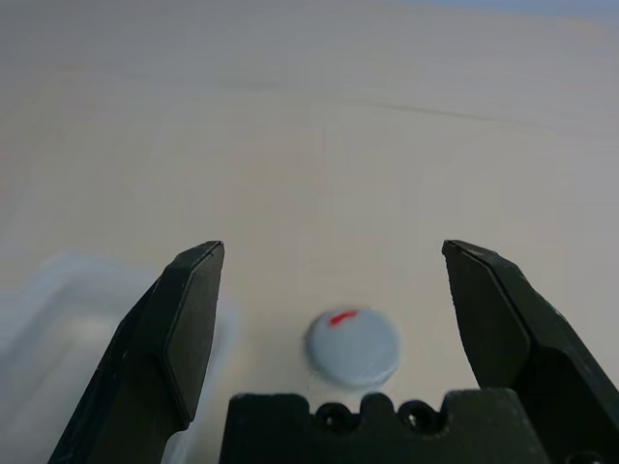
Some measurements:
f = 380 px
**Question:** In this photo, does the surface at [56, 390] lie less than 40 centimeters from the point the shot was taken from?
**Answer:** Yes.

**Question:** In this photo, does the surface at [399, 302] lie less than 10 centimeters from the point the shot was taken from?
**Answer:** No.

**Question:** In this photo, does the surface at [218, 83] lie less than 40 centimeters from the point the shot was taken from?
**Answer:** No.

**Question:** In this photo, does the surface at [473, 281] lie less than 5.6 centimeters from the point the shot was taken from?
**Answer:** No.

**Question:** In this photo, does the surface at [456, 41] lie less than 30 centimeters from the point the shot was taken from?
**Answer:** No.

